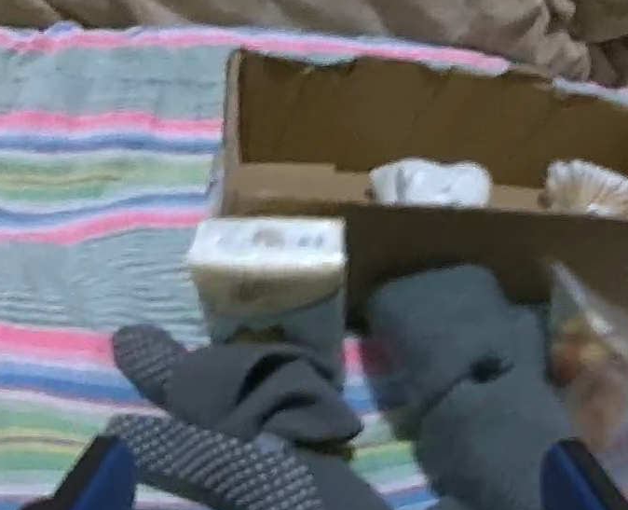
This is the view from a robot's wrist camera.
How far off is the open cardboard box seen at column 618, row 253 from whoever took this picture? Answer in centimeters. 21.1
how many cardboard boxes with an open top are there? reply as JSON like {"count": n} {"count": 1}
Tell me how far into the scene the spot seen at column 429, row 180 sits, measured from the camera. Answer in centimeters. 25.9
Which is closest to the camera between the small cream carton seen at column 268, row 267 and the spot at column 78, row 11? small cream carton seen at column 268, row 267
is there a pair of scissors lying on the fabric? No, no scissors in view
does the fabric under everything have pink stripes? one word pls Yes
